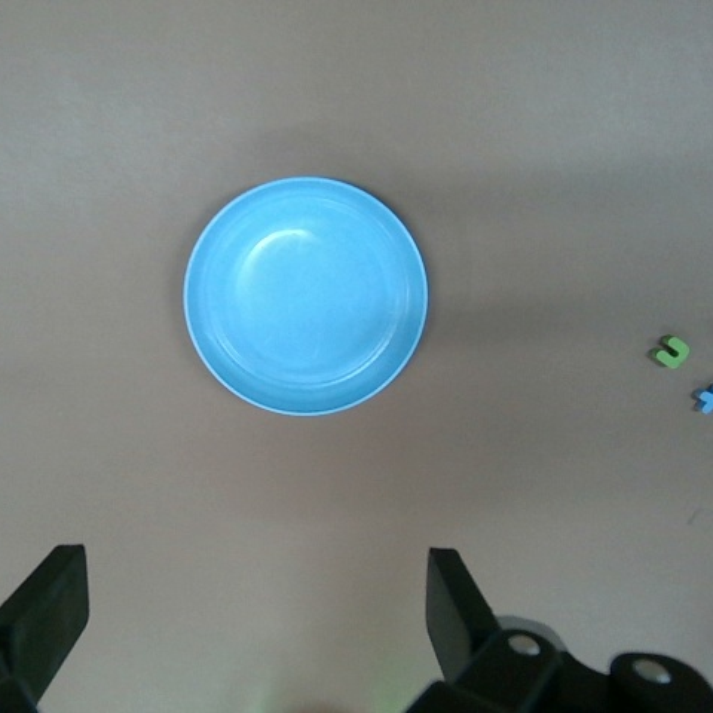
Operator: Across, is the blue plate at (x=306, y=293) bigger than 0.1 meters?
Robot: Yes.
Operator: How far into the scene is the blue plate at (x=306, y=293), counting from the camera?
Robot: 0.492 meters.
